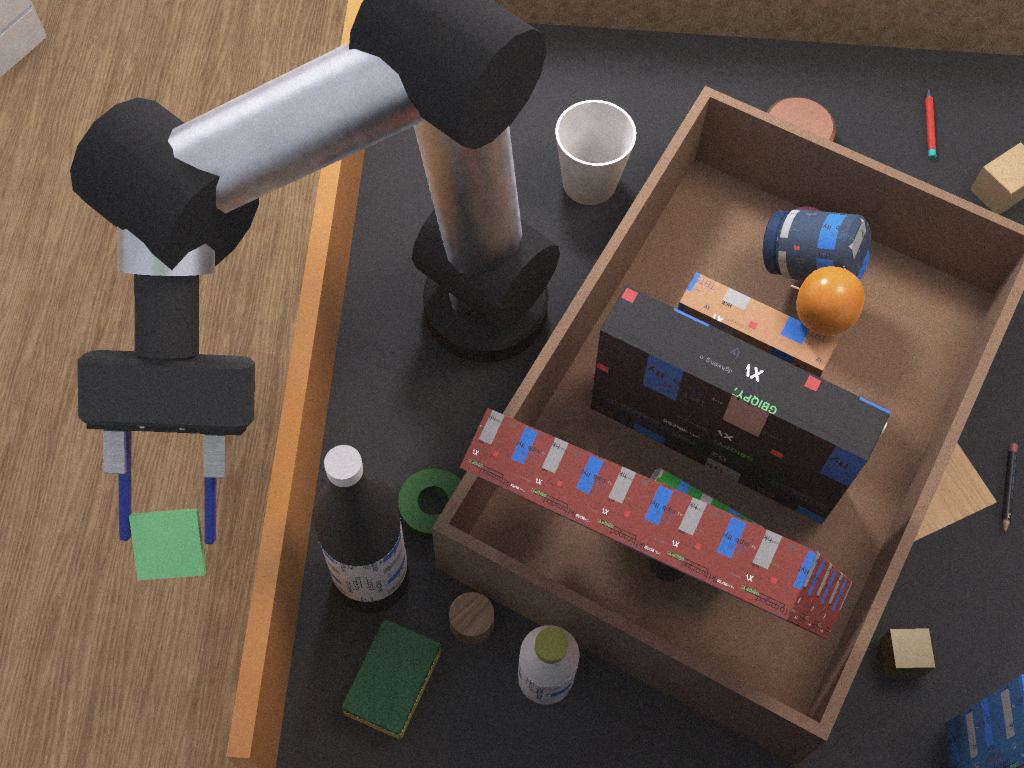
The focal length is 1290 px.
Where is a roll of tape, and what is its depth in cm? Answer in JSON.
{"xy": [419, 490], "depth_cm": 133.2}
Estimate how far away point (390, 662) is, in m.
1.24
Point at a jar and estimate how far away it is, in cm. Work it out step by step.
Position in the image: (815, 243)
Edge pixels: (763, 241), (869, 250)
Span in the image = sqrt((869 - 763)^2 + (250 - 241)^2) = 106 px
True span: about 11.2 cm
Distance from the camera = focal length * true span / span in the image = 1290 * 11.2 / 106 = 136.3 cm
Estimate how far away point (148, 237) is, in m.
1.04
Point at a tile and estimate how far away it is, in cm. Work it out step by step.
Position in the image: (167, 544)
Edge pixels: (133, 547), (202, 541)
Span in the image = sqrt((202 - 133)^2 + (547 - 541)^2) = 69 px
True span: about 6.1 cm
Distance from the camera = focal length * true span / span in the image = 1290 * 6.1 / 69 = 114.0 cm
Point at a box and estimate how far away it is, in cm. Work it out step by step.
Position in the image: (660, 522)
Edge pixels: (475, 433), (841, 604)
Span in the image = sqrt((841 - 475)^2 + (604 - 433)^2) = 404 px
True span: about 34.9 cm
Distance from the camera = focal length * true span / span in the image = 1290 * 34.9 / 404 = 111.4 cm
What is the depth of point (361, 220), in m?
1.50
